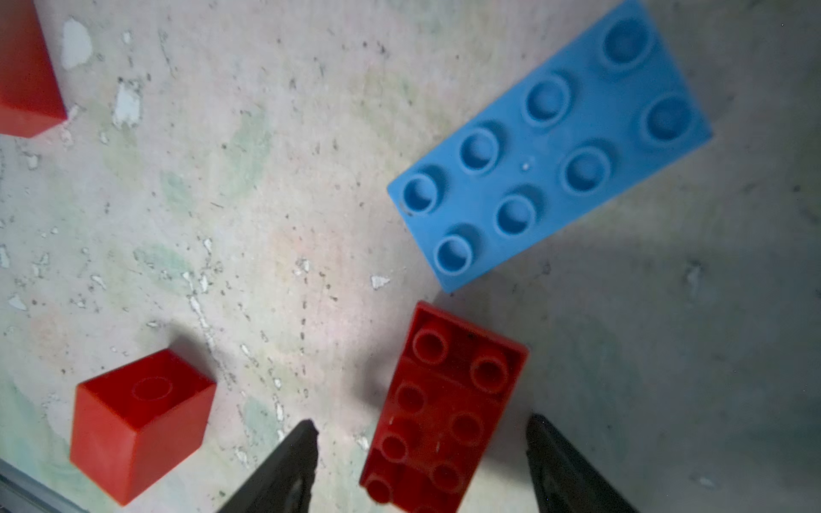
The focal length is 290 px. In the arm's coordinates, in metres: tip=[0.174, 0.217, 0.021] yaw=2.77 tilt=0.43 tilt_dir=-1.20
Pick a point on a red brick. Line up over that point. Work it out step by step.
Red brick: at (444, 400)
Going straight down, the gripper lands at: (416, 430)
Error right in the image ≈ 0.010 m
Error up in the image ≈ 0.018 m
Image right, in the arm's axes = (cos(yaw), sin(yaw)) = (cos(2.77), sin(2.77)) = (-0.932, 0.363)
Image up, in the arm's axes = (-sin(yaw), cos(yaw)) = (-0.363, -0.932)
Move = error right * image right + error up * image up = 0.010 * (-0.932, 0.363) + 0.018 * (-0.363, -0.932) = (-0.016, -0.013) m
Target = tip + move = (0.174, 0.217) + (-0.016, -0.013) = (0.158, 0.204) m
Length of the move = sqrt((-0.016)^2 + (-0.013)^2) = 0.021 m
Already lined up (within 0.02 m)? 0.021 >= 0.02, so no
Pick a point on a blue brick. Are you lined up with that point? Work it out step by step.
Blue brick: at (551, 147)
Going straight down, the gripper lands at: (416, 430)
Error right in the image ≈ 0.033 m
Error up in the image ≈ 0.080 m
Image right, in the arm's axes = (cos(yaw), sin(yaw)) = (cos(2.77), sin(2.77)) = (-0.932, 0.363)
Image up, in the arm's axes = (-sin(yaw), cos(yaw)) = (-0.363, -0.932)
Move = error right * image right + error up * image up = 0.033 * (-0.932, 0.363) + 0.080 * (-0.363, -0.932) = (-0.060, -0.063) m
Target = tip + move = (0.174, 0.217) + (-0.060, -0.063) = (0.114, 0.154) m
Length of the move = sqrt((-0.060)^2 + (-0.063)^2) = 0.087 m
Lined up (within 0.02 m)? 0.087 >= 0.02, so no
